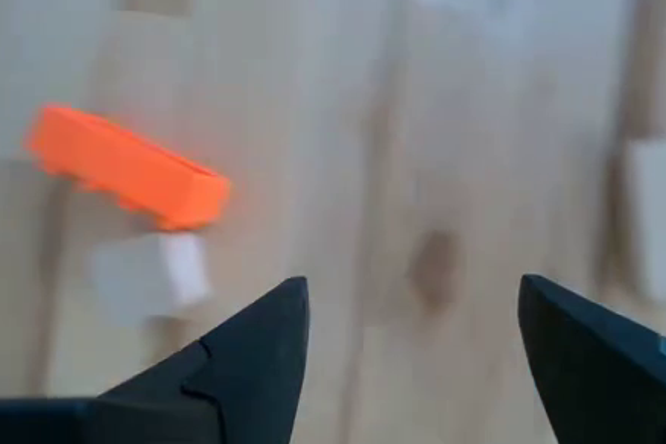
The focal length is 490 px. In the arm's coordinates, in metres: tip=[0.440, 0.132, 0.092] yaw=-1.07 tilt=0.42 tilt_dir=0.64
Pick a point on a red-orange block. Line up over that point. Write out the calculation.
Red-orange block: pixel (130, 166)
Where the gripper would land: (411, 270)
Error right in the picture ≈ -0.101 m
Error up in the picture ≈ 0.038 m
Picture right, in the arm's axes = (cos(yaw), sin(yaw)) = (cos(-1.07), sin(-1.07)) = (0.480, -0.877)
Picture up, in the arm's axes = (-sin(yaw), cos(yaw)) = (0.877, 0.480)
Move = error right * picture right + error up * picture up = -0.101 * (0.480, -0.877) + 0.038 * (0.877, 0.480) = (-0.015, 0.107) m
Target = tip + move = (0.440, 0.132) + (-0.015, 0.107) = (0.425, 0.239) m
Distance to move = sqrt((-0.015)^2 + 0.107^2) = 0.108 m
Lined up to begin with (within 0.02 m)? 0.108 >= 0.02, so no
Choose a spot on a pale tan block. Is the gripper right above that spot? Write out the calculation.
Pale tan block: pixel (148, 275)
Where the gripper would land: (411, 270)
Error right in the picture ≈ -0.095 m
Error up in the picture ≈ -0.001 m
Picture right, in the arm's axes = (cos(yaw), sin(yaw)) = (cos(-1.07), sin(-1.07)) = (0.480, -0.877)
Picture up, in the arm's axes = (-sin(yaw), cos(yaw)) = (0.877, 0.480)
Move = error right * picture right + error up * picture up = -0.095 * (0.480, -0.877) + (-0.001) * (0.877, 0.480) = (-0.046, 0.083) m
Target = tip + move = (0.440, 0.132) + (-0.046, 0.083) = (0.394, 0.215) m
Distance to move = sqrt((-0.046)^2 + 0.083^2) = 0.095 m
Lined up (within 0.02 m)? 0.095 >= 0.02, so no
